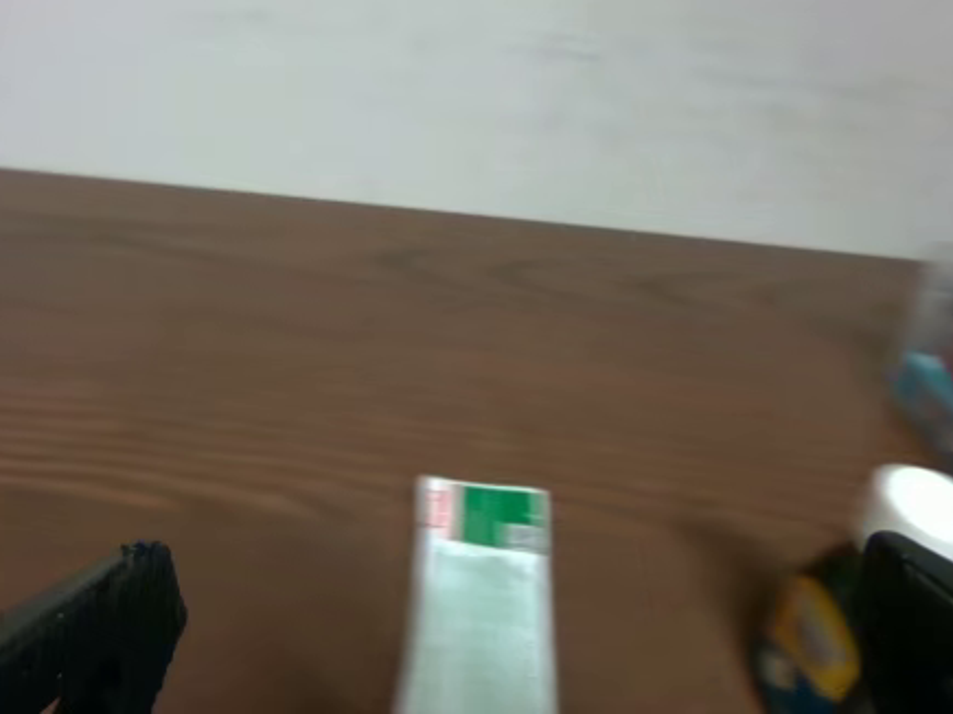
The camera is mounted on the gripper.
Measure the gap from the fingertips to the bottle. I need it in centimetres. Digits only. 17.2
